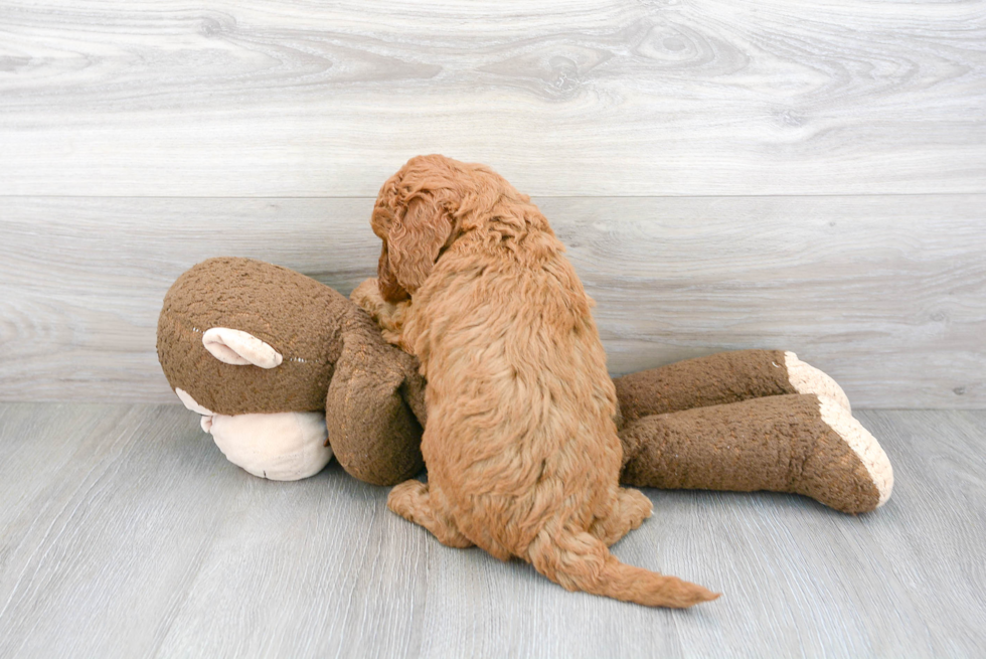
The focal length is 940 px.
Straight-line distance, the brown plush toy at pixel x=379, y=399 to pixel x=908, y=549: 41.6 cm.
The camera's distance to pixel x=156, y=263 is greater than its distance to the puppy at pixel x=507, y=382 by 19.5 cm.
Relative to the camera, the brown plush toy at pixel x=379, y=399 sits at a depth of 72.0 cm.
